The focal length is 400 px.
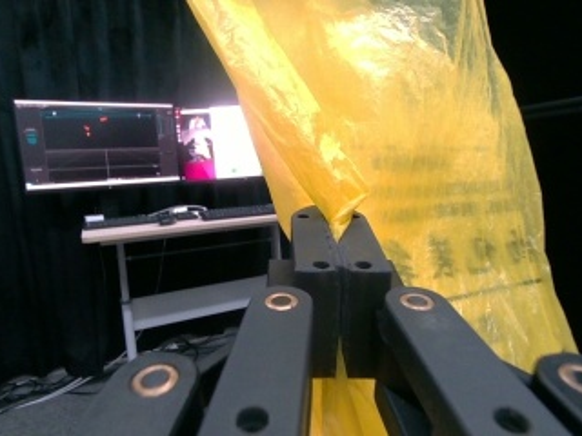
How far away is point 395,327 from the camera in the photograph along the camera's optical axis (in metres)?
0.07

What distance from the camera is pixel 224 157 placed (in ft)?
5.95

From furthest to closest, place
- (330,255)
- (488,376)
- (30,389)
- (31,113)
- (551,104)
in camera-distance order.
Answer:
(30,389) > (31,113) > (551,104) > (330,255) > (488,376)

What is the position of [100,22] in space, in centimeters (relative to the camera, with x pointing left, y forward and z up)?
(86.5, 177.6, 89.0)

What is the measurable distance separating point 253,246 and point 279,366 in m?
2.03

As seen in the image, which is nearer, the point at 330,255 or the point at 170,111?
the point at 330,255

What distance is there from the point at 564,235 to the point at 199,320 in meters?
1.71

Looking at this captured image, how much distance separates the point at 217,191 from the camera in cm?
202.3

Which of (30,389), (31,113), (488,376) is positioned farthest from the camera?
(30,389)

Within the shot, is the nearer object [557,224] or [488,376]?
[488,376]

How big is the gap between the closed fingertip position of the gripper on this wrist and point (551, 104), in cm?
124.6

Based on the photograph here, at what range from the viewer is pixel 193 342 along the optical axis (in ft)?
6.81

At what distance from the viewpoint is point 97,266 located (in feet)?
5.77

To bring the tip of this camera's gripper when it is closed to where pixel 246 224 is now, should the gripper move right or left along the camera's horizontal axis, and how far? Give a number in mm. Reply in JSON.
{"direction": "left", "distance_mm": 186}

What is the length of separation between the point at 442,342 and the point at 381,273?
0.064ft

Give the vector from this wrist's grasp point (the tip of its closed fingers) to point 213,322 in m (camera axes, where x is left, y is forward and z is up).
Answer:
(0.436, 2.062, -0.570)

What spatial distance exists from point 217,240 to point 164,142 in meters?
0.56

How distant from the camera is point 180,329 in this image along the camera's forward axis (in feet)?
6.87

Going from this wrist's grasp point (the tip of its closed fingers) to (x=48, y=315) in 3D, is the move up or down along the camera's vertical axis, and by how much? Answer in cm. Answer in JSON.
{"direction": "down", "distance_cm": 43.1}

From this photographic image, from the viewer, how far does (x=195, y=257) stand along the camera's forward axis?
1.99 meters

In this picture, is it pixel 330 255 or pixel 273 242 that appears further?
pixel 273 242

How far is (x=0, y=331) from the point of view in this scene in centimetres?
169.3

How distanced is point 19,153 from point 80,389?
40.14 inches

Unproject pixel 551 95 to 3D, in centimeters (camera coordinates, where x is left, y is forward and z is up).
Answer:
(-70.7, 107.0, 33.3)

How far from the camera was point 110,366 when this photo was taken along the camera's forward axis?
1.80 m

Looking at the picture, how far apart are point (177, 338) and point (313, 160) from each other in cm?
216.6

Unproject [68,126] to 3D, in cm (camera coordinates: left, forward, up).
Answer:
(88.1, 154.2, 36.3)
